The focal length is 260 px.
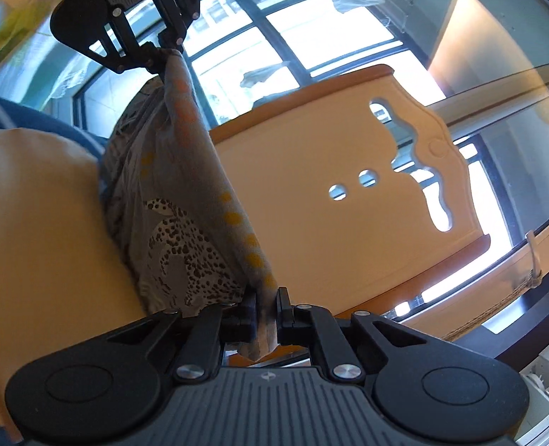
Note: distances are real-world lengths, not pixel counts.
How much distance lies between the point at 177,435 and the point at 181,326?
48mm

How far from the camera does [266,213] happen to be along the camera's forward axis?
0.399m

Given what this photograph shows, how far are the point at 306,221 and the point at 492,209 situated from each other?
8.157 ft

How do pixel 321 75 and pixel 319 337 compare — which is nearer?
pixel 319 337

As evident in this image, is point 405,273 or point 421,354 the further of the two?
point 405,273

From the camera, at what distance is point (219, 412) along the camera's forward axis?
4.1 centimetres

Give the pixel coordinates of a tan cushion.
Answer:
(41,224)

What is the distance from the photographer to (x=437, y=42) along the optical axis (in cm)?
163.2

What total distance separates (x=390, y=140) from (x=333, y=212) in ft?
0.492

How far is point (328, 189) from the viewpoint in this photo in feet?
1.259

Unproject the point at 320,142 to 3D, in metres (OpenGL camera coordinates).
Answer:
(0.068, 0.121, -0.381)

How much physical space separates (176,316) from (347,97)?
16.00 inches

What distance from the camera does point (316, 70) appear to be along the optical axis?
2.087 meters

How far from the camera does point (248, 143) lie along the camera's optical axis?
39.6 cm

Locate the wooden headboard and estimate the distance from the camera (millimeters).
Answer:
(325, 214), 386 millimeters

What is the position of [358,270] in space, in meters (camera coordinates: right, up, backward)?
(0.127, -0.072, -0.384)

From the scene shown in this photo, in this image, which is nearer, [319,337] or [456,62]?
[319,337]

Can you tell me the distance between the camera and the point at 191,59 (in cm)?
230.3

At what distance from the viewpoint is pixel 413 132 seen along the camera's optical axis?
37.7 centimetres
